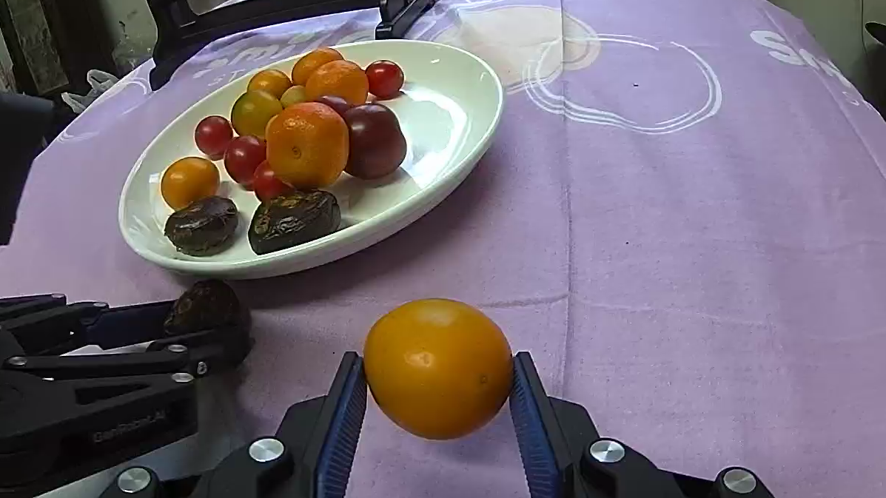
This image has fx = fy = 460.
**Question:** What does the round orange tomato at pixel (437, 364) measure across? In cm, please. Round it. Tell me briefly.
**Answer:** 4 centimetres

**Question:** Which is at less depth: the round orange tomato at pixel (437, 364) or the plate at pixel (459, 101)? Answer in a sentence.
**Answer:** The round orange tomato is closest.

